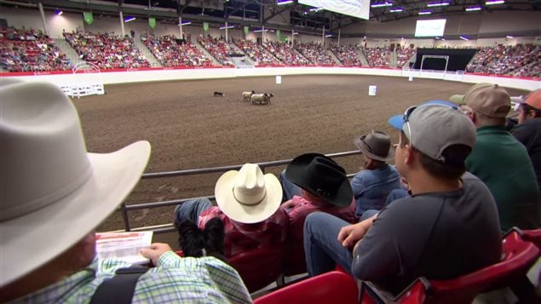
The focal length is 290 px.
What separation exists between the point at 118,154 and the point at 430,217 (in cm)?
140

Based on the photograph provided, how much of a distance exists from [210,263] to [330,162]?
1.70 metres

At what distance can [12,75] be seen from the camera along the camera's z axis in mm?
16359

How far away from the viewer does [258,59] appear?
3525 centimetres

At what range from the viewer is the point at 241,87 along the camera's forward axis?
61.3 ft

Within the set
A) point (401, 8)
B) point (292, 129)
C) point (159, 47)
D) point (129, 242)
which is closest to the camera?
point (129, 242)

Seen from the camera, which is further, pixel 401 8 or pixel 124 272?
pixel 401 8

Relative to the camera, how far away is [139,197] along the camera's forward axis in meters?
4.84

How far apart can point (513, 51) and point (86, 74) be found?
138ft

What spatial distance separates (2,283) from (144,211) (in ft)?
13.6

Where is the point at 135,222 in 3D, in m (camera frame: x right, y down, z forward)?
(-1.95, 1.02, 4.16)

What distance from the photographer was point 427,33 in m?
38.1

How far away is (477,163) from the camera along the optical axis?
7.32 ft

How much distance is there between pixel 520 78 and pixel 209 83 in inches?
973

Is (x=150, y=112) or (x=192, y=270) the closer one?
(x=192, y=270)

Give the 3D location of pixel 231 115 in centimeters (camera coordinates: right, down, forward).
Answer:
(-140, -131, 1035)

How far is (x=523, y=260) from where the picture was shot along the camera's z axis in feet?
4.41

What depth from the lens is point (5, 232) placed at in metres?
0.67

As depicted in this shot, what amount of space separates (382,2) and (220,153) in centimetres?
3823

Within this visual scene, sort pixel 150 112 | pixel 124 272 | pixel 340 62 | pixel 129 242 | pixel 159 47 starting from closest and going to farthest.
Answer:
1. pixel 124 272
2. pixel 129 242
3. pixel 150 112
4. pixel 159 47
5. pixel 340 62

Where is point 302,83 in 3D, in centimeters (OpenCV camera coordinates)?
(245, -537, 2248)

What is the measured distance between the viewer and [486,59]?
3397cm
